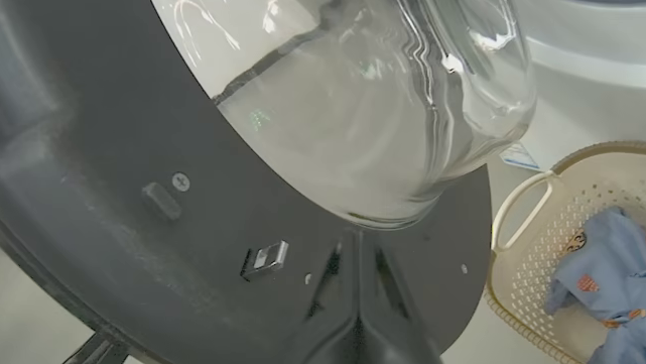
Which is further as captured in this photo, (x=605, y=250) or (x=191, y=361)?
(x=605, y=250)

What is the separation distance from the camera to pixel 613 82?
1.450ft

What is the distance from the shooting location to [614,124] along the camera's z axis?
49.0 centimetres

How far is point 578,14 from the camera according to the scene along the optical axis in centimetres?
41.5

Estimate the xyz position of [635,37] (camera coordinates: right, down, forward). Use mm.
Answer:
(256, -119, 396)

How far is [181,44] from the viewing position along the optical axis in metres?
0.198

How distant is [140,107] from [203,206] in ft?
0.144

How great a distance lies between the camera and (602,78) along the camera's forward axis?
44.9 centimetres

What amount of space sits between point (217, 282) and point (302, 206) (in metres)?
0.047

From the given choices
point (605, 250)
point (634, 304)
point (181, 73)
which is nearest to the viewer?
point (181, 73)

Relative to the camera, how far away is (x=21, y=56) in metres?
0.168

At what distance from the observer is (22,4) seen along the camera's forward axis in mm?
169

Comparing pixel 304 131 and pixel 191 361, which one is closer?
pixel 191 361

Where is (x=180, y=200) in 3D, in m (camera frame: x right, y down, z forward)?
(-0.053, 0.007, 0.190)

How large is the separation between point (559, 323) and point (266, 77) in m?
0.471

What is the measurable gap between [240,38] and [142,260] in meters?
0.095

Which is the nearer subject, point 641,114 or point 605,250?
point 641,114

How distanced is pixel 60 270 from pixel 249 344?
2.81 inches

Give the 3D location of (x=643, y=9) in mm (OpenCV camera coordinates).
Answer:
(247, -133, 370)

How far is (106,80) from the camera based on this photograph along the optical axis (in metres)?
0.183

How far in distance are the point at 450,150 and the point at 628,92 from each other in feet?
0.929

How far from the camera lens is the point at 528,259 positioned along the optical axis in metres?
0.542

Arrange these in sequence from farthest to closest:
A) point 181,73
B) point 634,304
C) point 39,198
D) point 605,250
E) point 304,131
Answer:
point 605,250 > point 634,304 > point 304,131 > point 181,73 > point 39,198
